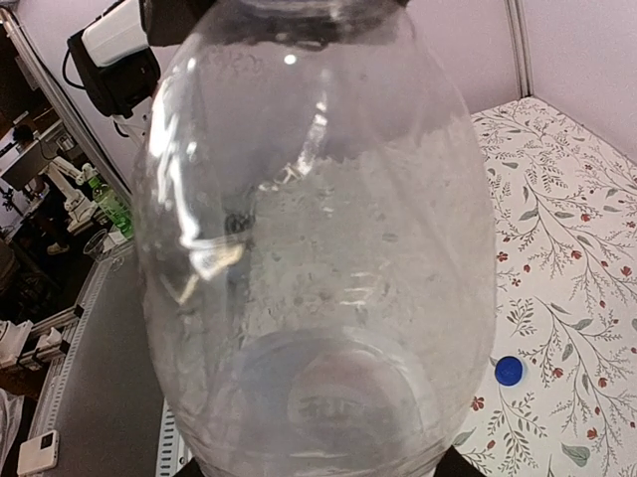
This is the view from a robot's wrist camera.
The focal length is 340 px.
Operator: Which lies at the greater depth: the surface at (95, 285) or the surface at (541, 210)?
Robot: The surface at (95, 285).
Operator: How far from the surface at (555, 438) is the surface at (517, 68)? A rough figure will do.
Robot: Approx. 78 centimeters.
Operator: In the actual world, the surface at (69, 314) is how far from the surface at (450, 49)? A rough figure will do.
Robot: Approx. 112 centimeters.
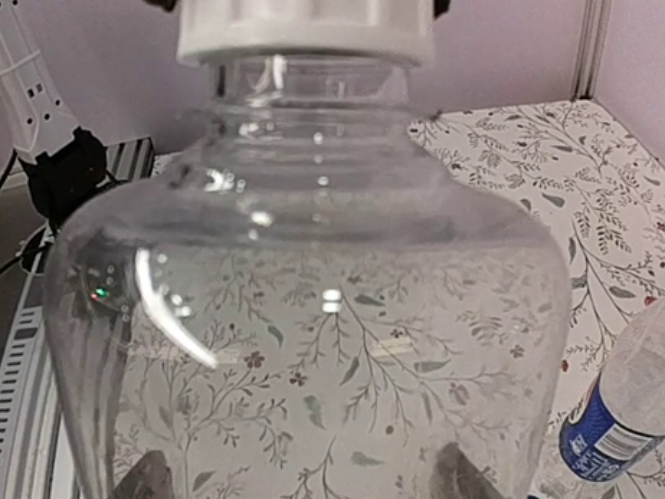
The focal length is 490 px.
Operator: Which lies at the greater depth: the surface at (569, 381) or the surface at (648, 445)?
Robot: The surface at (569, 381).
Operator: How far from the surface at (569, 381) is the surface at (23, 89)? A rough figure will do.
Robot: Approx. 55 centimeters.
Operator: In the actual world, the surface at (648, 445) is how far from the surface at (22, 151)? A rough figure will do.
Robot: Approx. 54 centimeters.
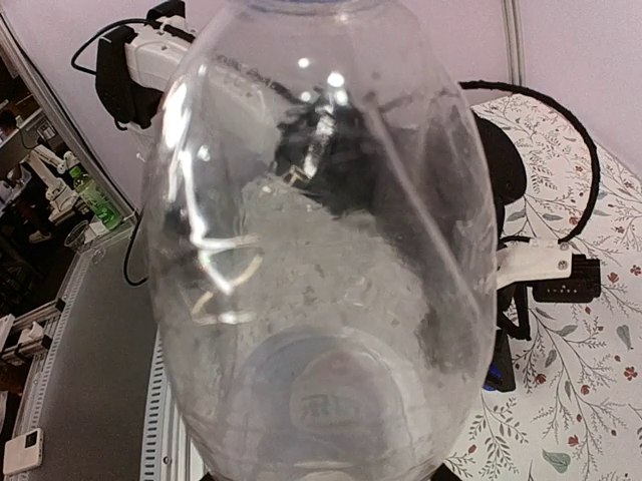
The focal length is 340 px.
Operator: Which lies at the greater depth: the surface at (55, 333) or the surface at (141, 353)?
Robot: The surface at (55, 333).
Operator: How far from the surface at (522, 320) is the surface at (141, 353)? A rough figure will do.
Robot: Approx. 55 centimeters.
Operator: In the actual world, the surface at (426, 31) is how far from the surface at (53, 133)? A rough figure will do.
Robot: Approx. 101 centimeters.
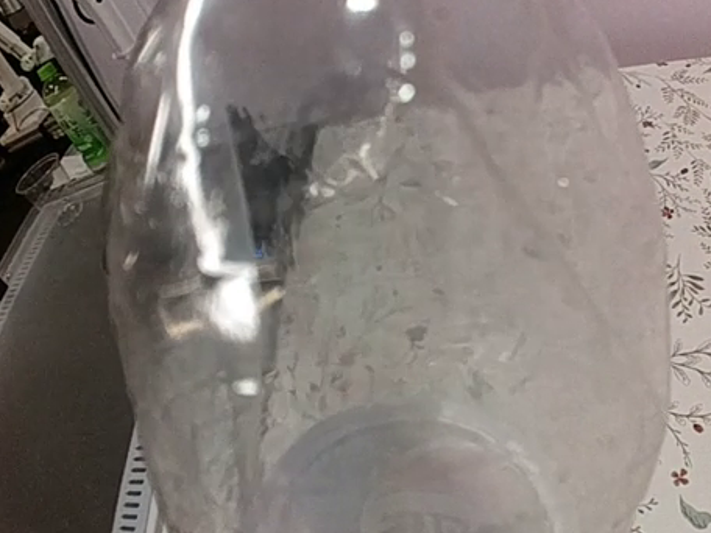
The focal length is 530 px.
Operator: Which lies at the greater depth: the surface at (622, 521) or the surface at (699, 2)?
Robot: The surface at (699, 2).
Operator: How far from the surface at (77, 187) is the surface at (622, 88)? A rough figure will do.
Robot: Approx. 86 centimeters.
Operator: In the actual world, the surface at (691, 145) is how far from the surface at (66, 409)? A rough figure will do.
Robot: Approx. 71 centimeters.
